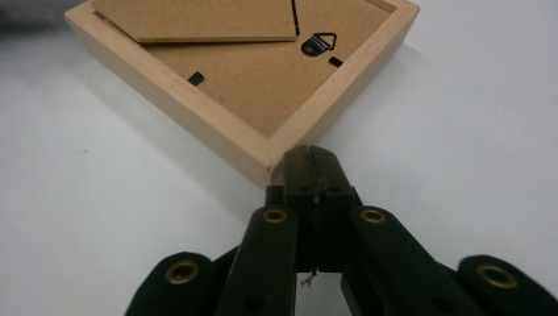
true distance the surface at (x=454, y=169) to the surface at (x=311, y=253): 10 cm
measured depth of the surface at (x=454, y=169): 13 cm
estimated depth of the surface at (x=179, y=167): 13 cm
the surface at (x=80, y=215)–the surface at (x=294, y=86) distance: 10 cm
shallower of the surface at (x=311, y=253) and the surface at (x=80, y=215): the surface at (x=311, y=253)
